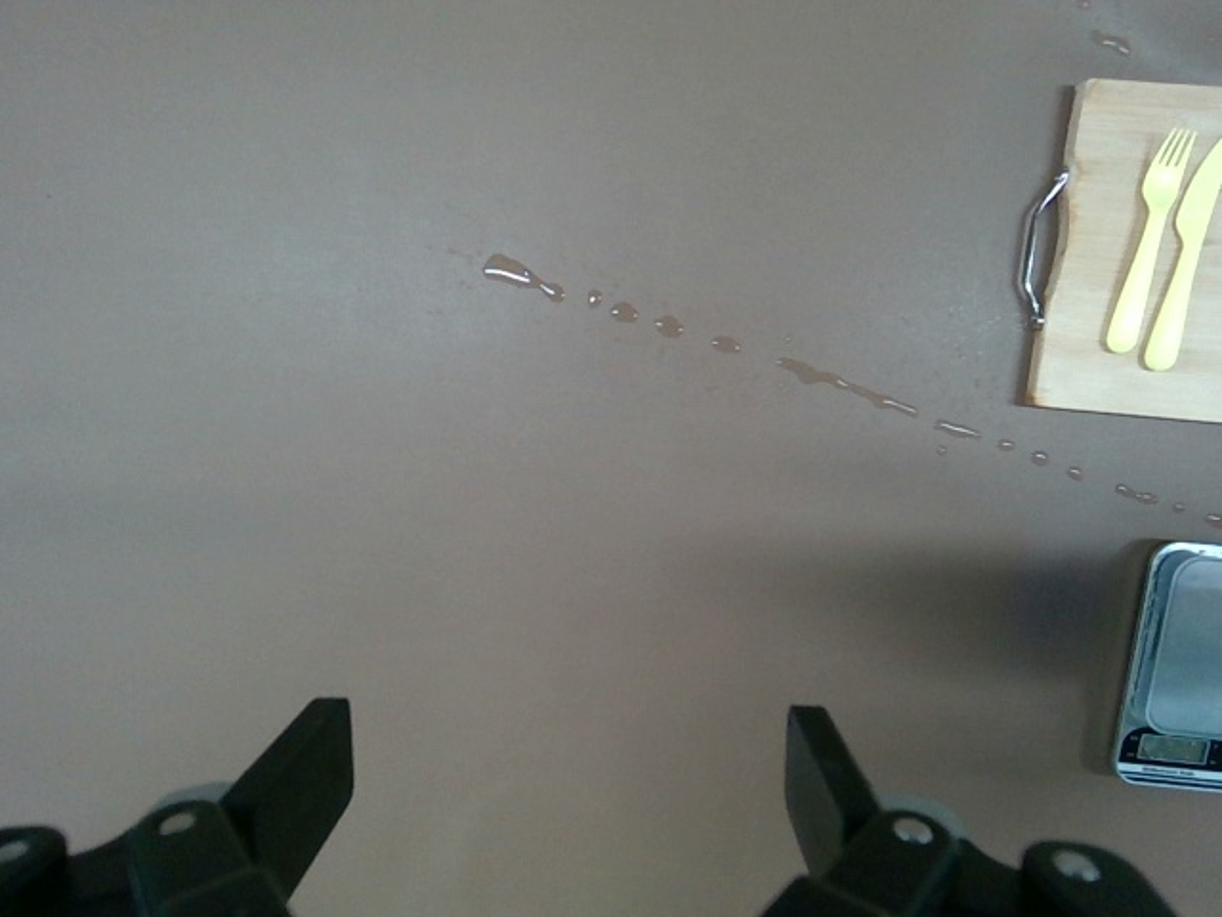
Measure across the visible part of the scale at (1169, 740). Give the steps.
True size ≈ 20.1 cm
Edges: (1168, 543), (1168, 786)
Size in the image = 786 - 543 = 243 px
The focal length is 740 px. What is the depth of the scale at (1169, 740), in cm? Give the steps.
Distance from the camera = focal length × true size / size in the image = 740 × 20.1 / 243 = 61.2 cm
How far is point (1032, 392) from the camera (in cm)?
56.7
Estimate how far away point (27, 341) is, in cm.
59.7
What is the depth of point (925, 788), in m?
0.626
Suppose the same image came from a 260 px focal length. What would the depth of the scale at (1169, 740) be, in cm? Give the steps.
Distance from the camera = focal length × true size / size in the image = 260 × 20.1 / 243 = 21.5 cm
